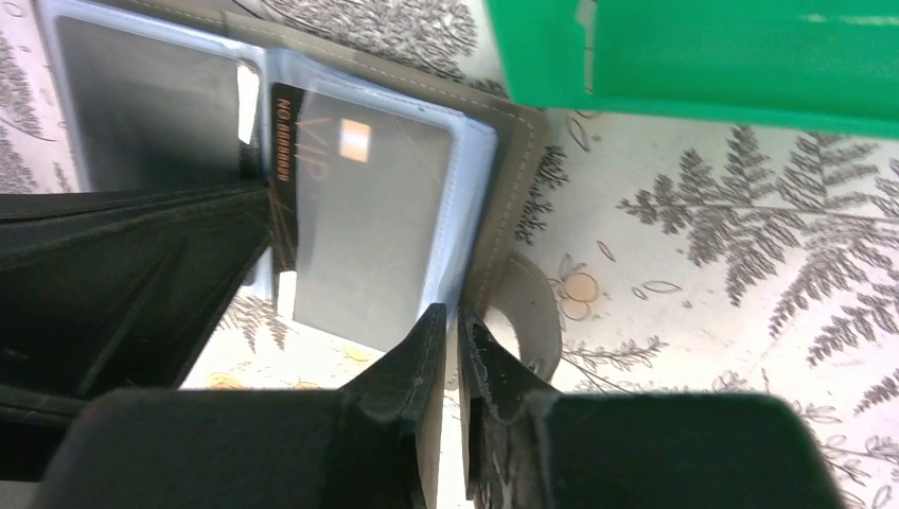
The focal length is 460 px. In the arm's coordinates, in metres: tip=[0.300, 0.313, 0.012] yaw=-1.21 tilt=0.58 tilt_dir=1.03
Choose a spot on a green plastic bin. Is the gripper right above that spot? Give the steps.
Green plastic bin: at (775, 63)
Spot straight below the gripper: (451, 316)
Offset right in the image: about 0.066 m
Offset up in the image: about 0.077 m
Image right, in the arm's axes = (cos(yaw), sin(yaw)) = (cos(-1.21), sin(-1.21)) = (0.353, -0.936)
Image up, in the arm's axes = (-sin(yaw), cos(yaw)) = (0.936, 0.353)
Move = offset right * image right + offset up * image up = 0.066 * (0.353, -0.936) + 0.077 * (0.936, 0.353) = (0.095, -0.035) m
New position = tip + move = (0.300, 0.313) + (0.095, -0.035) = (0.395, 0.278) m
Length of the move = sqrt(0.095^2 + (-0.035)^2) = 0.101 m
Lined up (within 0.02 m)? 0.101 >= 0.02, so no
